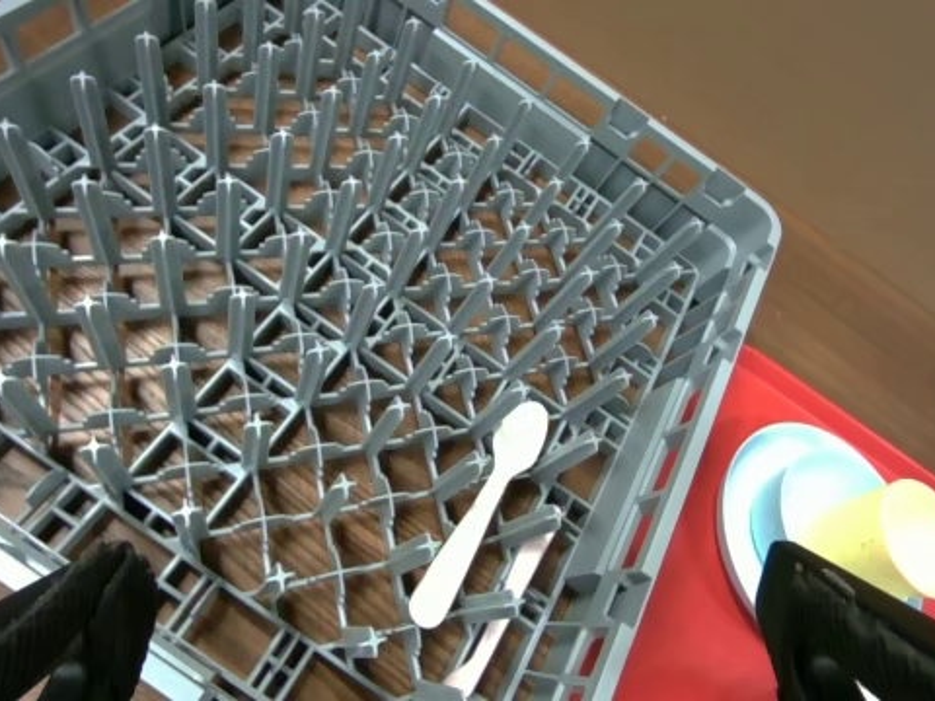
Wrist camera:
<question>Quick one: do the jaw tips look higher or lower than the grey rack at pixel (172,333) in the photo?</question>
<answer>lower</answer>
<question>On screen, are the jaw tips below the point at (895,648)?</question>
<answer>nope</answer>
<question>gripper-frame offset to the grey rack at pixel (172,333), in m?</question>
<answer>left 0.182 m, down 0.095 m, forward 0.295 m</answer>
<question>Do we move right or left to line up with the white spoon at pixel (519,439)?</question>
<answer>right</answer>
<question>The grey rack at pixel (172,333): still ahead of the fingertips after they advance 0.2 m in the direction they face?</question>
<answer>yep</answer>
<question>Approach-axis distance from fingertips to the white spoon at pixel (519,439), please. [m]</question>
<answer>approximately 0.278 m</answer>
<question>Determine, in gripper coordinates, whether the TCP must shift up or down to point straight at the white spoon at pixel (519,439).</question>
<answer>down</answer>
